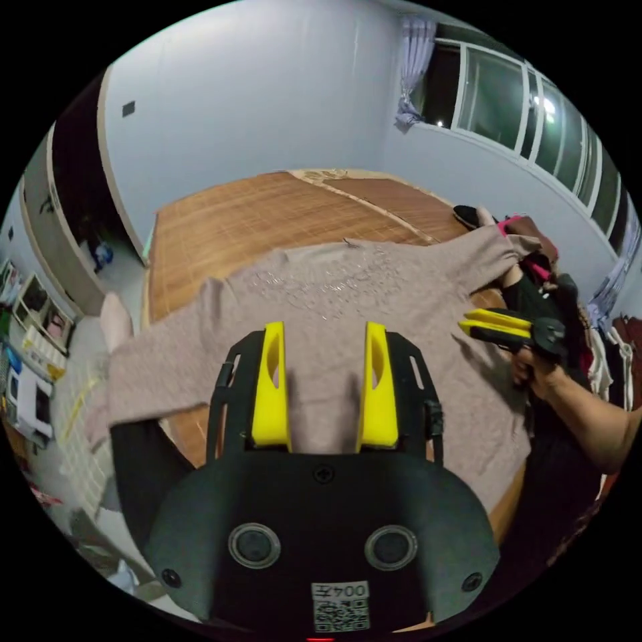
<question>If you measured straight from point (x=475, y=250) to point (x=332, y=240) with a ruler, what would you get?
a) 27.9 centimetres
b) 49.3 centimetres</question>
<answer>b</answer>
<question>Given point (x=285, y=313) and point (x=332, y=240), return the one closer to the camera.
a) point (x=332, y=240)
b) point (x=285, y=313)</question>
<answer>b</answer>
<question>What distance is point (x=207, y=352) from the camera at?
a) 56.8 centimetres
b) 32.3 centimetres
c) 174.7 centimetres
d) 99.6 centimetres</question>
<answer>b</answer>
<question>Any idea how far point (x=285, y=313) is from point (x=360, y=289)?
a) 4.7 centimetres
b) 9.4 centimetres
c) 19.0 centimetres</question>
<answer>c</answer>
